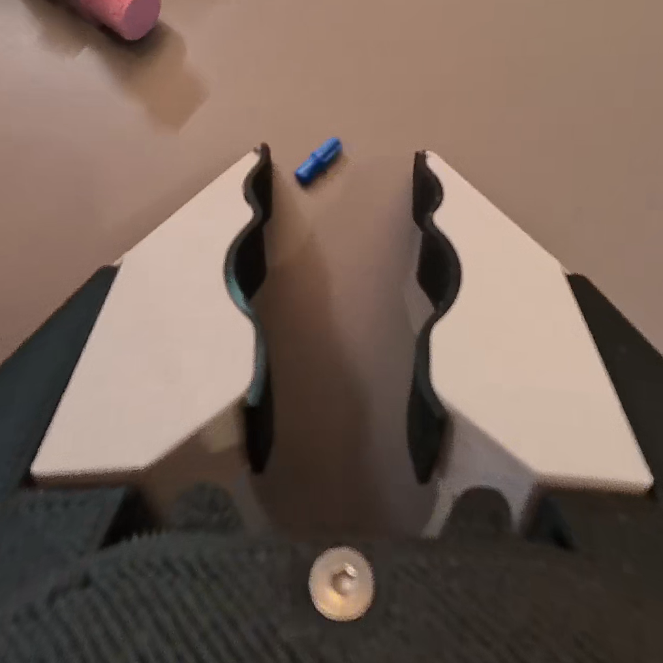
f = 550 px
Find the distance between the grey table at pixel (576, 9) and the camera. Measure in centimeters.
15.7 cm

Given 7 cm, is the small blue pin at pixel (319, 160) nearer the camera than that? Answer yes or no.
no

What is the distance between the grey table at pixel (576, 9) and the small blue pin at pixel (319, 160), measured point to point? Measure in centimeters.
10.1 cm

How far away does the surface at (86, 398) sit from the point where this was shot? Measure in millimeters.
76 mm

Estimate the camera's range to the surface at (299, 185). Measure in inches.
5.9 in

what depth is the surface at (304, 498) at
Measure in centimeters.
14.7 cm

